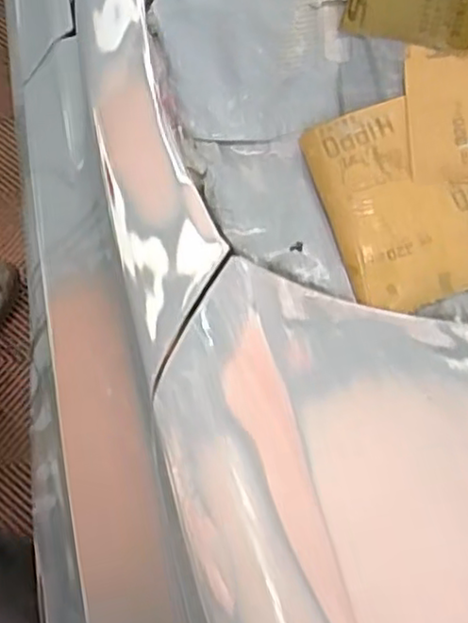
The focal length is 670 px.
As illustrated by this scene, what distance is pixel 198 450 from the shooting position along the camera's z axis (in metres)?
0.445

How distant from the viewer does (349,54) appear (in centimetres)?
45.6

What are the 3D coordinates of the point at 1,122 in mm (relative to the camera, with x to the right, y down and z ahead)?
(-572, -468, 1564)

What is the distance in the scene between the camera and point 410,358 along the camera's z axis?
447 mm

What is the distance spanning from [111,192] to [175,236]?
0.204 ft

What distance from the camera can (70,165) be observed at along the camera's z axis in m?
0.541

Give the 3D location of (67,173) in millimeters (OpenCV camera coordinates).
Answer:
(-140, -117, 544)

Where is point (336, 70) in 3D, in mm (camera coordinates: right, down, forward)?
(71, -170, 460)

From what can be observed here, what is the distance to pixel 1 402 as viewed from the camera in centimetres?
138.2

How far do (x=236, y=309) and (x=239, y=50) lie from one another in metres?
0.185

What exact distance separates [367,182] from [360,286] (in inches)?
2.84

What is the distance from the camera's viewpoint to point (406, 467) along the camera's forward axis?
0.443m

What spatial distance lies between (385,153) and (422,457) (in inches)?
7.88

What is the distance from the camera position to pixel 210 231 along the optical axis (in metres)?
0.444

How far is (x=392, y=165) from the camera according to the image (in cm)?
45.8

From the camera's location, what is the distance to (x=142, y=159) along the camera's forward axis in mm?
456

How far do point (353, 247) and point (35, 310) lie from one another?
312 mm

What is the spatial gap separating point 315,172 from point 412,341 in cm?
13.1
